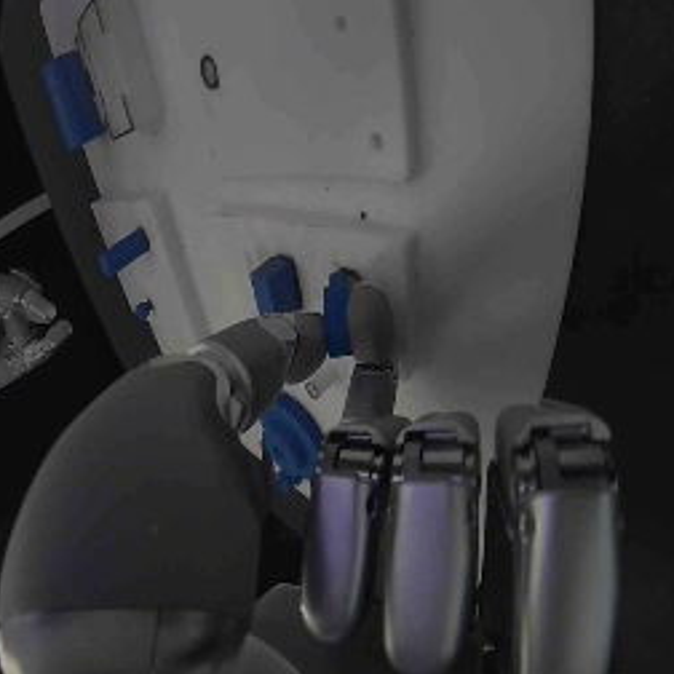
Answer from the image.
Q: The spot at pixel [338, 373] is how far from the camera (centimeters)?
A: 18.5 centimeters
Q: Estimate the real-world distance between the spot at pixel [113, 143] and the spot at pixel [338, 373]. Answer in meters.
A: 0.223 meters
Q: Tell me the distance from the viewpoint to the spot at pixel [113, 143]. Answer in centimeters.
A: 23.1 centimeters
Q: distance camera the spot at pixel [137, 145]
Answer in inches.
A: 8.3 inches
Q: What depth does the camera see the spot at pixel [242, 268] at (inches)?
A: 7.3 inches
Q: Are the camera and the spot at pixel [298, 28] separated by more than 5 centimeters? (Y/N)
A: Y
